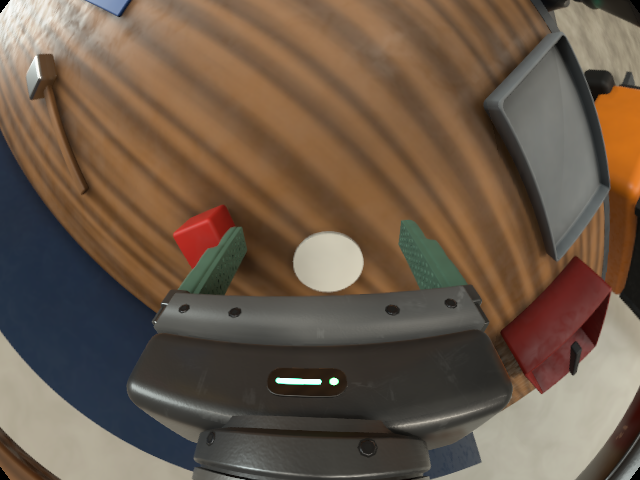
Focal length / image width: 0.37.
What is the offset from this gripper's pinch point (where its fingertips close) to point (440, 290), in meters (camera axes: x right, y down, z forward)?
(0.041, 0.021, -0.090)

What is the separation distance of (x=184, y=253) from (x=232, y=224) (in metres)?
0.068

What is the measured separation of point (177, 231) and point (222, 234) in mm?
55

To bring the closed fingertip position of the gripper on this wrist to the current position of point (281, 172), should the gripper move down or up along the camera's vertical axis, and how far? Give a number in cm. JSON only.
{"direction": "up", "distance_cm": 7.1}

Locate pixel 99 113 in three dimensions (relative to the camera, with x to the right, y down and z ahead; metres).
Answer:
(-0.315, -0.181, 0.196)

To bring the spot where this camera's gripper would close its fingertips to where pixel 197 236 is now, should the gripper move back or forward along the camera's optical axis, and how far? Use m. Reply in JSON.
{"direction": "forward", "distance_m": 0.069}

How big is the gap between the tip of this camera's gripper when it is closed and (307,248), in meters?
0.127

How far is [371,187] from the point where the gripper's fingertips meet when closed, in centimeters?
12.4

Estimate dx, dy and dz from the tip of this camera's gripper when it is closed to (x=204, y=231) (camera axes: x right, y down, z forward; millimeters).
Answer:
(-123, -6, 66)

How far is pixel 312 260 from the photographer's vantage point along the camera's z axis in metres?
0.297

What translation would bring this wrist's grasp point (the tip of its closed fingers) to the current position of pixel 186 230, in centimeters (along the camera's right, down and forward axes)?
(-14.7, -0.7, 6.6)

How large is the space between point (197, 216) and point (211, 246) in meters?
0.051

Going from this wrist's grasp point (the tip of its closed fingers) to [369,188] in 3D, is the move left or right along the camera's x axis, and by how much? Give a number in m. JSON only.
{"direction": "right", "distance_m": 0.055}

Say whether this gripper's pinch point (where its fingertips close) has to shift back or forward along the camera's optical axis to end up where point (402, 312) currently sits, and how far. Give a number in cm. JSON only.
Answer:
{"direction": "back", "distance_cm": 9.6}

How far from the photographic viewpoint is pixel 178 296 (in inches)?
3.07

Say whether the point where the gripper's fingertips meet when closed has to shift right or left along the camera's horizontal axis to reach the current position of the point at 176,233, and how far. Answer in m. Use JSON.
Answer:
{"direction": "left", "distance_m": 0.162}

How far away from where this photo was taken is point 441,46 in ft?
0.575

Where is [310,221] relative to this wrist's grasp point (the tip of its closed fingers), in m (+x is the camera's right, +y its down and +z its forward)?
(-0.012, -0.019, 0.115)

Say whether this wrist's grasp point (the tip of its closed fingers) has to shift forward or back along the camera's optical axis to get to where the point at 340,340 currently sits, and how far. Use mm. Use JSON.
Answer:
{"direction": "back", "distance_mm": 103}

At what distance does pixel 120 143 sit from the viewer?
222mm
